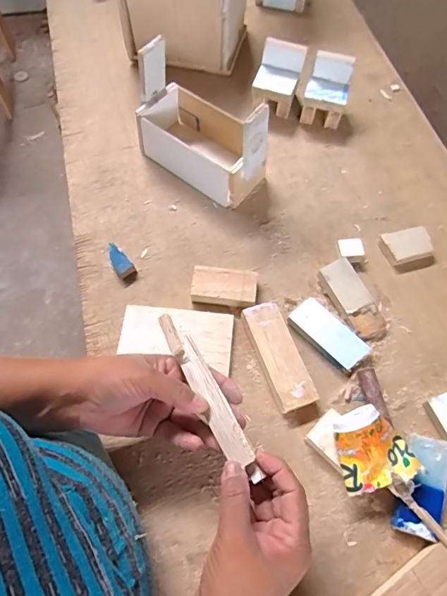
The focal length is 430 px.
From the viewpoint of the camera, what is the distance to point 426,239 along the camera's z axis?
0.52 m

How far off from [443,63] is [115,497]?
0.92 meters

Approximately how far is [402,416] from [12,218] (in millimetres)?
1400

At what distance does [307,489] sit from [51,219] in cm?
129.1

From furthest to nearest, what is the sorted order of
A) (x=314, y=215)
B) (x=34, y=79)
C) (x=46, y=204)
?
(x=34, y=79)
(x=46, y=204)
(x=314, y=215)

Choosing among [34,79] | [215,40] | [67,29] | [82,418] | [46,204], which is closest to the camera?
[82,418]

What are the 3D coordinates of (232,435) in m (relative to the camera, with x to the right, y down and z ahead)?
(0.007, 0.112, 0.344)

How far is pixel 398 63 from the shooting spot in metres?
0.89

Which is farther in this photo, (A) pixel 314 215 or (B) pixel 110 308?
(A) pixel 314 215

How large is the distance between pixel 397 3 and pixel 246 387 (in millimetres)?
881

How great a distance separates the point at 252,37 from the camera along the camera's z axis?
71.1 centimetres

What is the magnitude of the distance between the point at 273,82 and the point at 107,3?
0.37m

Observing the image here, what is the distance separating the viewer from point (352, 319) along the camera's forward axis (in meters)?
0.47

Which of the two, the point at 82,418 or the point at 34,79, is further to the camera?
the point at 34,79

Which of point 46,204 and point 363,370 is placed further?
point 46,204

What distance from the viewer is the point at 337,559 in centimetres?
38.4

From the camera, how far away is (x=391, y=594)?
0.36m

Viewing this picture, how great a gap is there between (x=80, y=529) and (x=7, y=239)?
136.7cm

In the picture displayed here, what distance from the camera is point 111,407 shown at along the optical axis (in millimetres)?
349

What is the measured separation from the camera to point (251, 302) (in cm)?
47.7

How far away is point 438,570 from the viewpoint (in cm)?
36.5

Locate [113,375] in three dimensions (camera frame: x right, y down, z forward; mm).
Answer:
(-91, 63, 349)

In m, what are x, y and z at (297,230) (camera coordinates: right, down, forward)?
(0.095, -0.086, 0.541)
